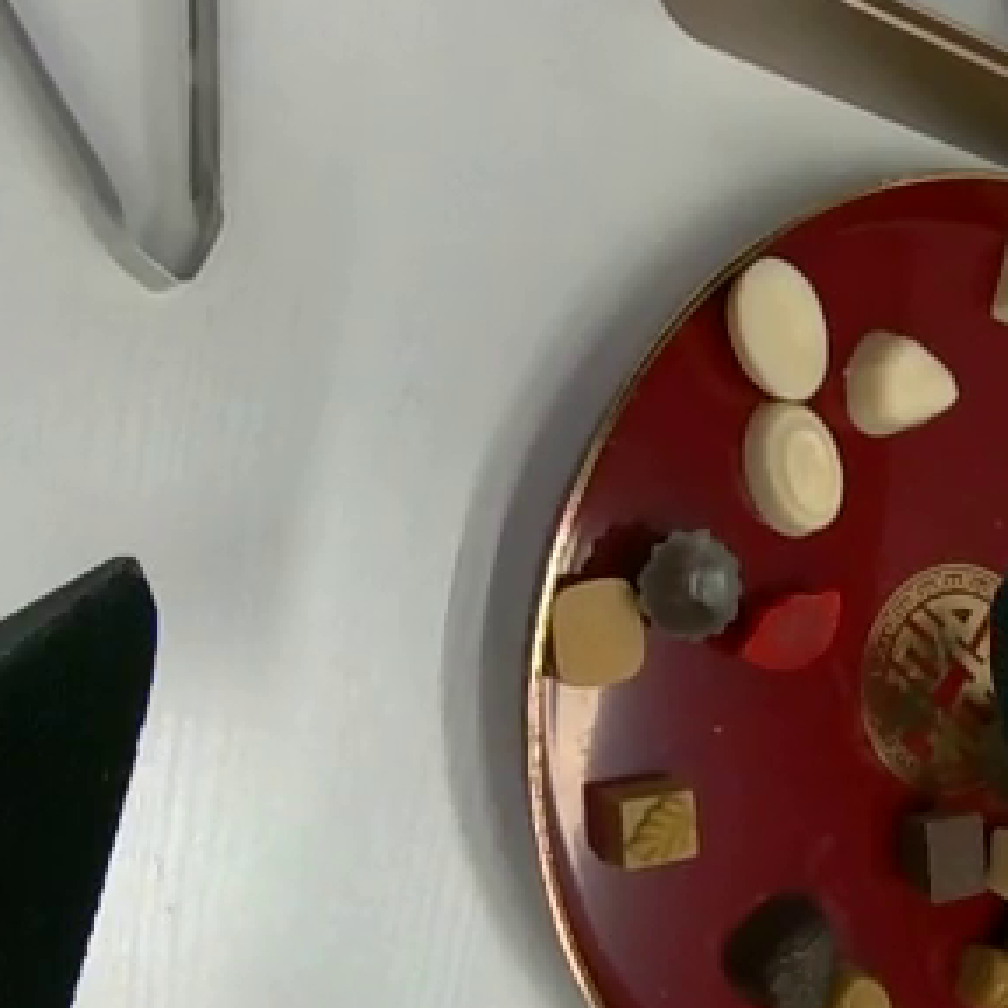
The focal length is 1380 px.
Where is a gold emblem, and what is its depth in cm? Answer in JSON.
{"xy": [929, 656], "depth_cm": 41.1}
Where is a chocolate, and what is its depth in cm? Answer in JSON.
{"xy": [782, 957], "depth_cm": 36.9}
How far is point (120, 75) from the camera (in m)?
0.317
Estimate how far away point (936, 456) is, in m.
0.415
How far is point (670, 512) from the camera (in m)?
0.374
